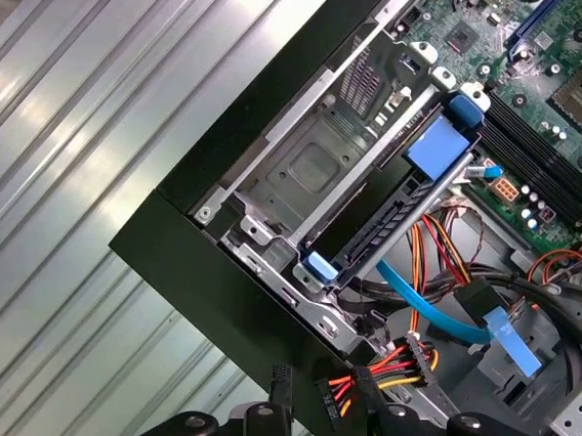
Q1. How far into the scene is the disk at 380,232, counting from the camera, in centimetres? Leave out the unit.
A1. 20.9

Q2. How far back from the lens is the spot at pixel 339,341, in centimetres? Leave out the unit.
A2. 19.2

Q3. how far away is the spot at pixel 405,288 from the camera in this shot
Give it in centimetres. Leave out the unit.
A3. 24.6

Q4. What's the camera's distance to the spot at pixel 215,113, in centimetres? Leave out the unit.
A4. 36.8

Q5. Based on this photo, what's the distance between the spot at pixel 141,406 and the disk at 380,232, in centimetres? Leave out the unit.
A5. 29.3

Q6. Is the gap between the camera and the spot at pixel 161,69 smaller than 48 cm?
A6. Yes

